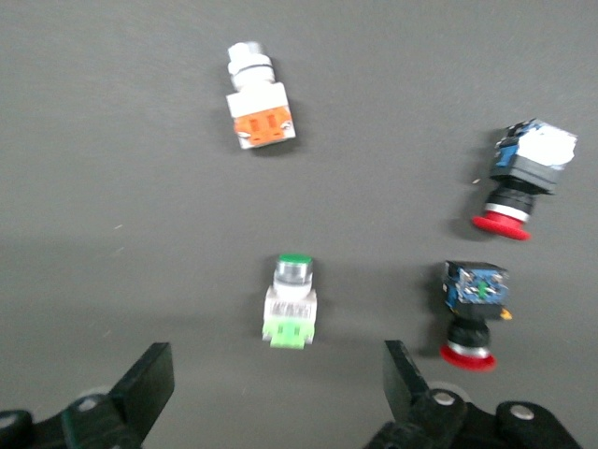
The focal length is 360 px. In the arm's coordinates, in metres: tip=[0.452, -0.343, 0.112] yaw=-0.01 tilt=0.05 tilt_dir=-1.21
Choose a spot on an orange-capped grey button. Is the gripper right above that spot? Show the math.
Orange-capped grey button: pixel (261, 107)
Where the gripper would land: (285, 300)
Gap right in the image ≈ -0.011 m
Gap up in the image ≈ 0.131 m
Image right, in the arm's axes = (cos(yaw), sin(yaw)) = (cos(-0.01), sin(-0.01)) = (1.000, -0.010)
Image up, in the arm's axes = (-sin(yaw), cos(yaw)) = (0.010, 1.000)
Move = gap right * image right + gap up * image up = -0.011 * (1.000, -0.010) + 0.131 * (0.010, 1.000) = (-0.010, 0.131) m
New position = tip + move = (0.452, -0.343) + (-0.010, 0.131) = (0.442, -0.212) m
Length of the move = sqrt((-0.010)^2 + 0.131^2) = 0.131 m
Lined up (within 0.02 m)? 0.131 >= 0.02, so no
